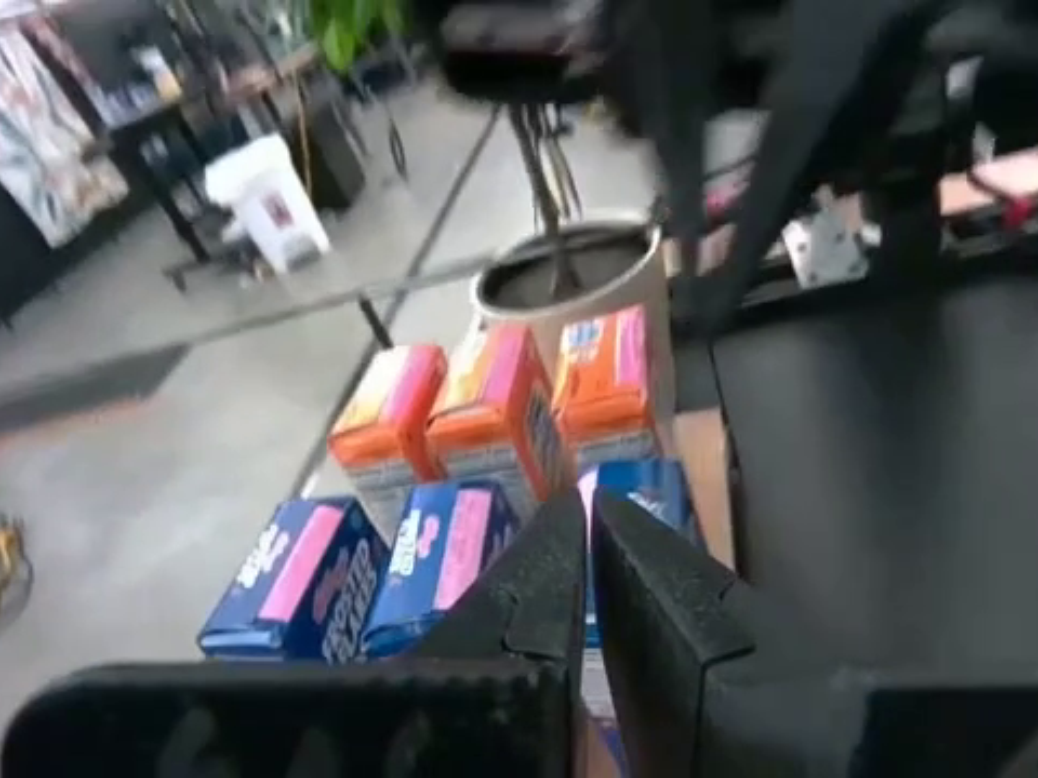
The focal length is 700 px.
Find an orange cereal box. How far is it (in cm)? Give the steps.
Pixel: (606, 413)
Edges: (557, 395), (652, 384)
Size in pixels = √((652 − 557)² + (395 − 384)²) = 96 px
Actual size ≈ 4.0 cm
Depth = focal length × actual size ÷ size in pixels = 700 × 4.0 ÷ 96 = 29.2 cm
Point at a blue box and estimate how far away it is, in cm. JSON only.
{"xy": [649, 478], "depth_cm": 23.9}
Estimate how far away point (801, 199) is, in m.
0.162
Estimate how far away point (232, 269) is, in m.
4.240
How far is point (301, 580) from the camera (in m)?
0.268
